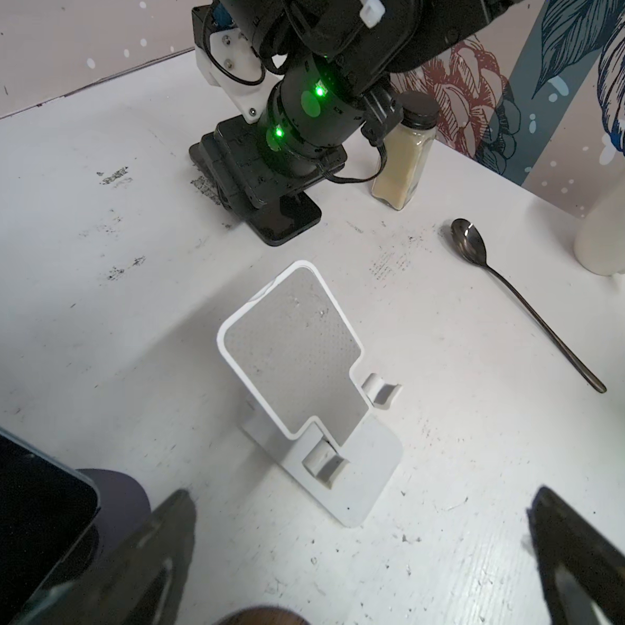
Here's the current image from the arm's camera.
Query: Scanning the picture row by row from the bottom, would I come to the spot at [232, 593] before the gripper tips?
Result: yes
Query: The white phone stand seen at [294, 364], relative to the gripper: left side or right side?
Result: left
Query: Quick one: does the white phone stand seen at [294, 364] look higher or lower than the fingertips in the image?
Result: higher
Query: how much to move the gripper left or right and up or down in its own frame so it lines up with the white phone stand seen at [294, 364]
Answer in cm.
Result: left: 3.4 centimetres, down: 2.3 centimetres
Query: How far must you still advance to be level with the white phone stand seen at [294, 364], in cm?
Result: 8.9 centimetres
